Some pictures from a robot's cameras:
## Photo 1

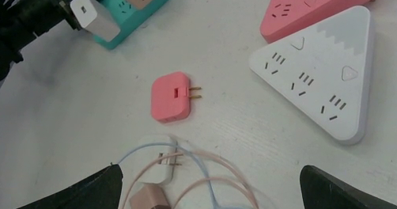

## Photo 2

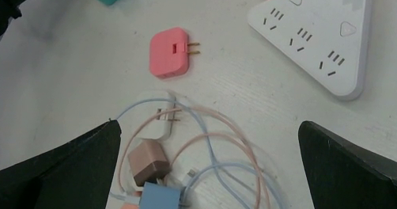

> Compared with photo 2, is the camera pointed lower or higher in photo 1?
higher
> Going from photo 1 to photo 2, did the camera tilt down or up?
down
